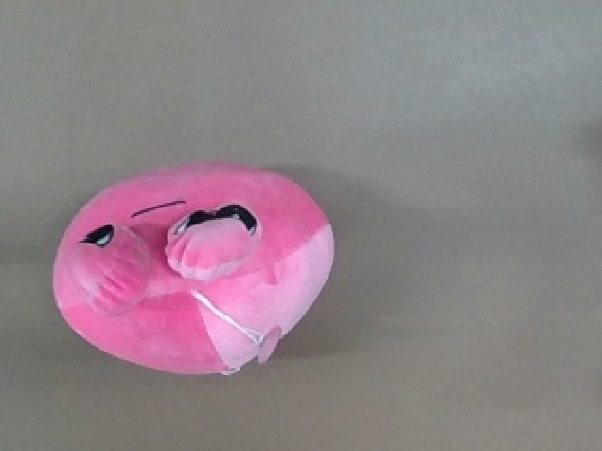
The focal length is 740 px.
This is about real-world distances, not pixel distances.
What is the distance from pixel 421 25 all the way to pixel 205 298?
266 millimetres

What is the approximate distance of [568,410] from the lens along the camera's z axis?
58.6 centimetres

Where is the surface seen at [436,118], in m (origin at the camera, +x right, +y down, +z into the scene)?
(0.104, -0.081, 0.563)

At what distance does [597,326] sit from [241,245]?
0.331 metres

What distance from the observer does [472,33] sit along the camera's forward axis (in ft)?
1.810

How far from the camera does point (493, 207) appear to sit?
56.8cm

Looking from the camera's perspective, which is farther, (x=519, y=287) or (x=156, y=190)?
(x=519, y=287)

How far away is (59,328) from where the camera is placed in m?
0.612

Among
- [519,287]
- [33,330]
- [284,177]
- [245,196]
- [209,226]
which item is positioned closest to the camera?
[209,226]

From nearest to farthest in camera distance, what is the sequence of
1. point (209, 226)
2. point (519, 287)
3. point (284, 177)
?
point (209, 226) < point (284, 177) < point (519, 287)

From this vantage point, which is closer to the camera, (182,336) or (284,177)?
(182,336)

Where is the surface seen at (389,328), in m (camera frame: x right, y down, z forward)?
(0.072, 0.084, 0.589)

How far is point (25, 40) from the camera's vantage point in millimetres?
582

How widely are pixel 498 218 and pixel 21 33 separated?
1.276ft

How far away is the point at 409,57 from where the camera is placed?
0.558 meters

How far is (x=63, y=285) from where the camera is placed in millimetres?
484

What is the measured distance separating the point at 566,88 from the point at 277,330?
0.286m

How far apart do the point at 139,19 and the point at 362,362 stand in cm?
31.6

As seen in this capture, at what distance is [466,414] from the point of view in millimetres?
593

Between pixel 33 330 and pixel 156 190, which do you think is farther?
pixel 33 330

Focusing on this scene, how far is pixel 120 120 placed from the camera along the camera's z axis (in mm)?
585

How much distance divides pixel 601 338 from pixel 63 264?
41.2 cm

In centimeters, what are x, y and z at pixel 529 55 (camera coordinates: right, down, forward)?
(17.2, -12.7, 55.0)
